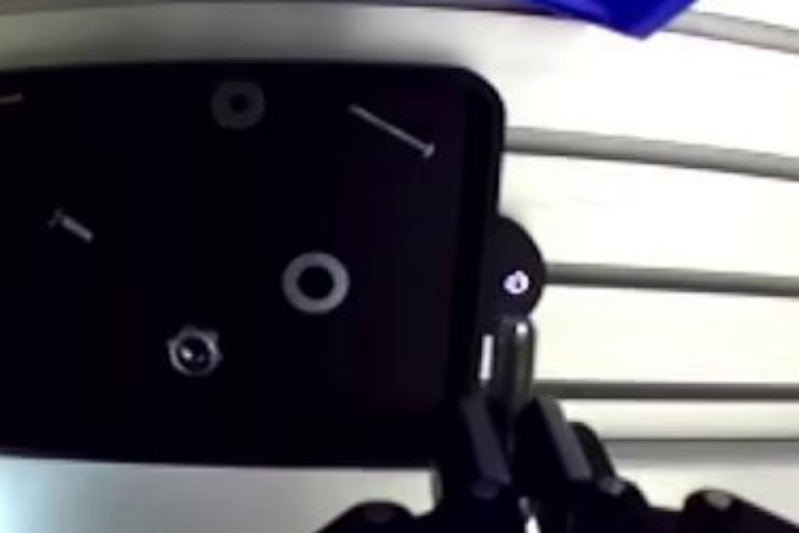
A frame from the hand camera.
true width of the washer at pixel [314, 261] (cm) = 2.4
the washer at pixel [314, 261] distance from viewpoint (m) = 0.290
